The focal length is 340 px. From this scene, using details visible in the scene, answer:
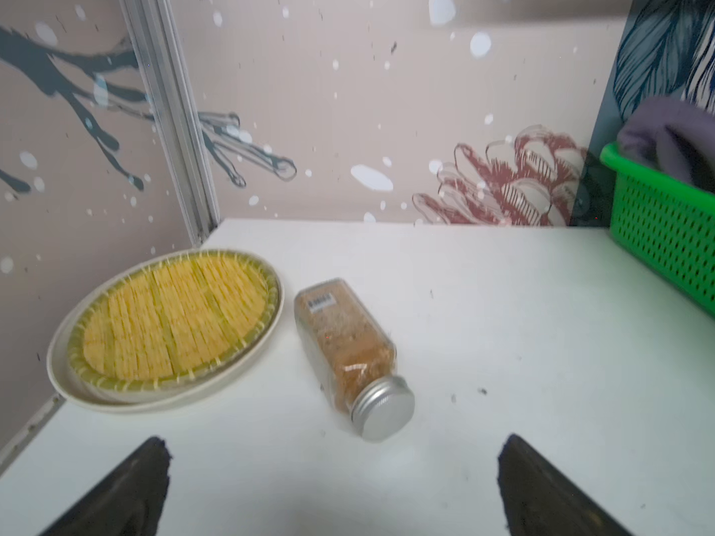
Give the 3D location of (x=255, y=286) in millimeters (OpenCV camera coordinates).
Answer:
(-103, 17, 331)

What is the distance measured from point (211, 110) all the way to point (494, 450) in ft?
1.622

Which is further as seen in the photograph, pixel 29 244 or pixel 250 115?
pixel 250 115

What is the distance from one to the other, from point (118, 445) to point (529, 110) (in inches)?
21.01

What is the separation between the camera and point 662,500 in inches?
8.27

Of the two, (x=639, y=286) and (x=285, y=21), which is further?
(x=285, y=21)

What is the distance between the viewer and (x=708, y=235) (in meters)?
0.313

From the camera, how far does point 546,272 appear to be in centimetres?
38.9

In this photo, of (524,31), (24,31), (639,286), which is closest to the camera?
(24,31)

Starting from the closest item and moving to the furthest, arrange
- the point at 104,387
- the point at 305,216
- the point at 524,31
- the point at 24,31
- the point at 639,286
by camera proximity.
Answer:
the point at 104,387 → the point at 24,31 → the point at 639,286 → the point at 524,31 → the point at 305,216

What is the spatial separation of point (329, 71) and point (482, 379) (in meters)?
0.380

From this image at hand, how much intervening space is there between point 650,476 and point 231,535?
0.816 feet

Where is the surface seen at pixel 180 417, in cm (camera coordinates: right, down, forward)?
(-13.2, 10.3, 24.3)

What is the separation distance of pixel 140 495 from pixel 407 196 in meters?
0.469

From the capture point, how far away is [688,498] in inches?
8.34

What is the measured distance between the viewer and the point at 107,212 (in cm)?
36.6

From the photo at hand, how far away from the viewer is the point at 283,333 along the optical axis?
31.2cm

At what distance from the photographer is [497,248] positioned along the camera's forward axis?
0.428m

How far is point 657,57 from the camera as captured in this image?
407mm

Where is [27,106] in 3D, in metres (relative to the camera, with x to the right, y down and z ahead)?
(-0.294, -0.135, 0.273)

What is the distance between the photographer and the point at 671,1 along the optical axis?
14.96 inches

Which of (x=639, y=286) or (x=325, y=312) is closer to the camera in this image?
(x=325, y=312)

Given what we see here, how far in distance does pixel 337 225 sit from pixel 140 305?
264mm
